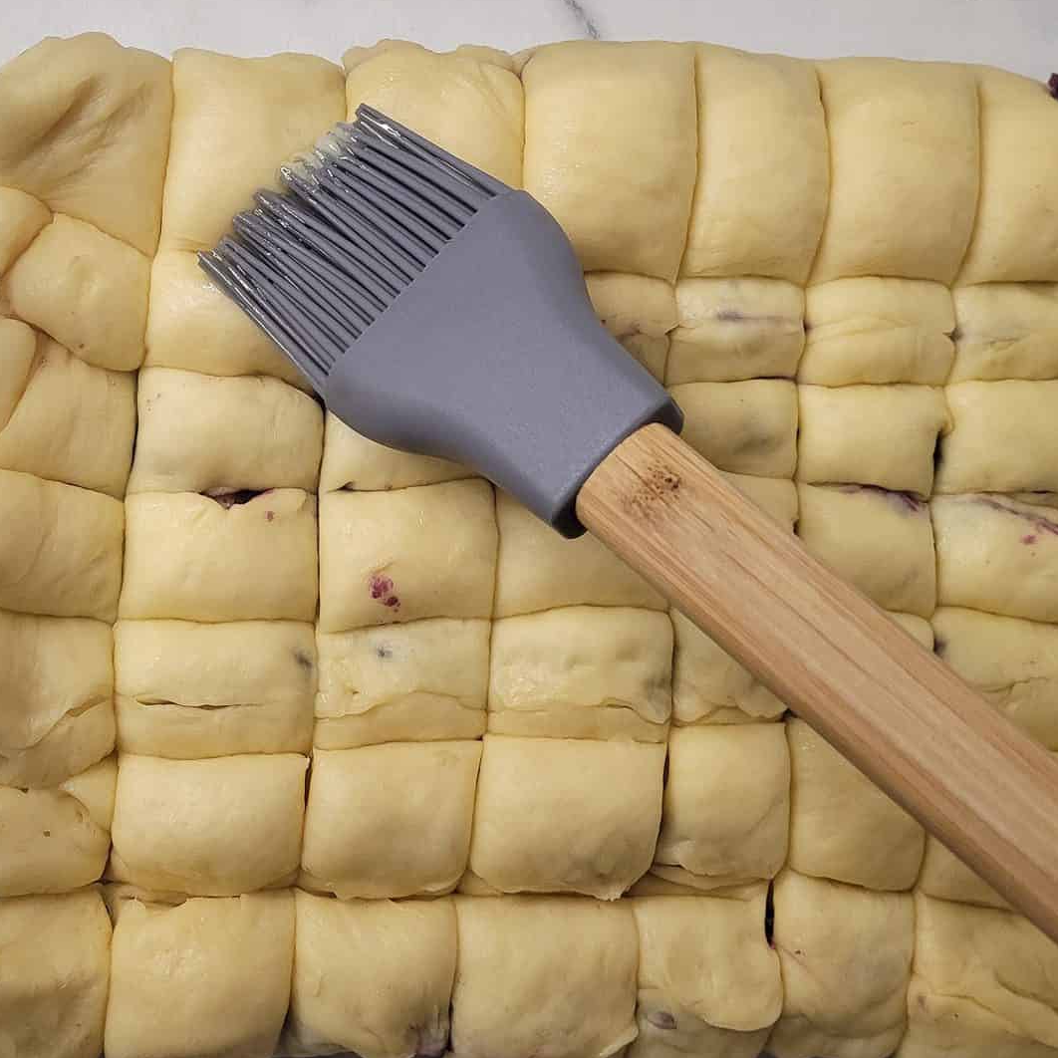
**Find the depth of the gray silicone brush head. (in millimetres) Answer in a sentence.**
The picture puts the gray silicone brush head at a depth of 305 mm.

**Where along the depth axis is the unbaked dough roll @ (613, 148), counting from the camera? (in millimetres) Answer in a sentence.**
The distance from the camera to the unbaked dough roll @ (613, 148) comes out to 328 mm.

**Estimate how far from the lens pixel (269, 413) is. (in millimetres) Tell me briefly.**
From the lens, pixel (269, 413) is about 327 mm away.

**Depth of pixel (313, 865) from the viewer? (in millimetres) Tell me briefly.**
Pixel (313, 865) lies at roughly 325 mm from the camera.

**Are the camera and pixel (840, 396) more than 820 mm apart? Return a boolean.**
false

**how far the unbaked dough roll @ (613, 148) from the gray silicone brush head @ (439, 314)
(in millimetres) Answer in a sentence.**
The estimated distance from the gray silicone brush head @ (439, 314) to the unbaked dough roll @ (613, 148) is 50 mm.

